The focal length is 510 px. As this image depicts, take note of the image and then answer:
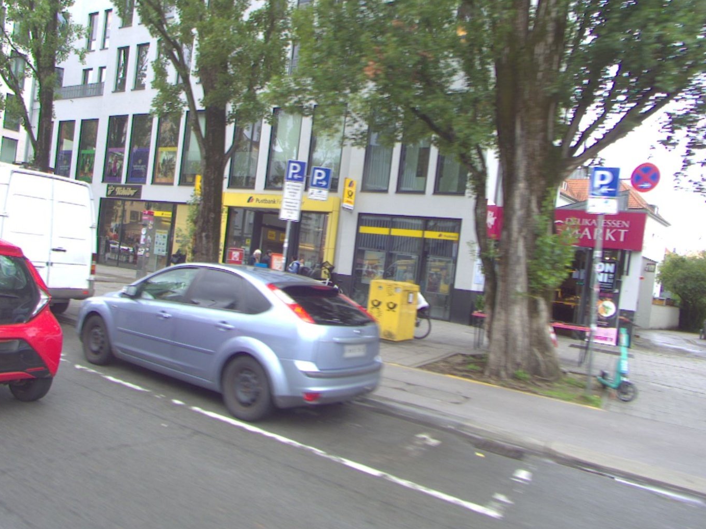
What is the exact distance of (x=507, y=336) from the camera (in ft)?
29.7

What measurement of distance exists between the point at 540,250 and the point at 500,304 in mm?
1102

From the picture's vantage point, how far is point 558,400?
24.9ft

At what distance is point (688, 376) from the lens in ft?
39.1

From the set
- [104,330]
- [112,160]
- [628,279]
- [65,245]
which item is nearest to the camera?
[104,330]

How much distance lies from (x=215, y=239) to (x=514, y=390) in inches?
325

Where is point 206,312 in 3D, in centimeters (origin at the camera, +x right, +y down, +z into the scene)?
(-155, 49, 533)

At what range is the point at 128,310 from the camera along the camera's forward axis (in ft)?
19.7

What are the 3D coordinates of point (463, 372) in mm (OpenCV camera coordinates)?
(1929, 1814, 9046)

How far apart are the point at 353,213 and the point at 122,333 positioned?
14.7 metres

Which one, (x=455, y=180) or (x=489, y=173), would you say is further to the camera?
(x=455, y=180)

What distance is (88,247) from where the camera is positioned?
9367 millimetres

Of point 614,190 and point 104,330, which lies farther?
point 614,190

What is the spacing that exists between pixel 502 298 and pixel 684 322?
139 ft

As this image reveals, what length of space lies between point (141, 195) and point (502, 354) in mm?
21985

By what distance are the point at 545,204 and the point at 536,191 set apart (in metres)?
0.26

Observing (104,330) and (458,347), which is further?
(458,347)

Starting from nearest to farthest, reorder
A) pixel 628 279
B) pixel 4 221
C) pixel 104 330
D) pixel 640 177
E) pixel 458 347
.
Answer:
pixel 104 330
pixel 640 177
pixel 4 221
pixel 458 347
pixel 628 279

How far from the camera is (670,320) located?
4058cm

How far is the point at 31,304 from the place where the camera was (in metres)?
4.12

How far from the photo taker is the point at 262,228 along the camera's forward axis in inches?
980

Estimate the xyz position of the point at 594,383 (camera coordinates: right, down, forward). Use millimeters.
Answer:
(4150, 1981, 9049)

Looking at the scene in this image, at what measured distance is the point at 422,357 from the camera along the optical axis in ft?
32.1
